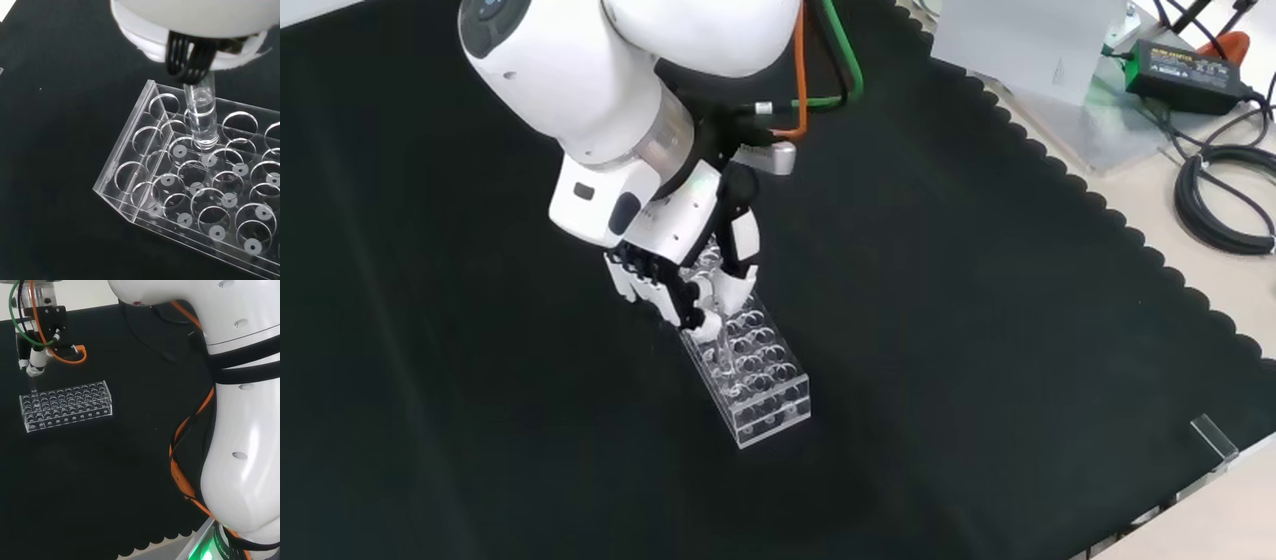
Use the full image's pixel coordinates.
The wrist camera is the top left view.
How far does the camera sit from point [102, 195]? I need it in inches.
8.4 in.

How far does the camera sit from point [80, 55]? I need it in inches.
14.2 in.

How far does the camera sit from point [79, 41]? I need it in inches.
14.6 in.

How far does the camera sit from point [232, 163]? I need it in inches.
10.4 in.

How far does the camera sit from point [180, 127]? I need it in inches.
11.1 in.

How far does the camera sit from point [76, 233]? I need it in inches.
10.8 in.

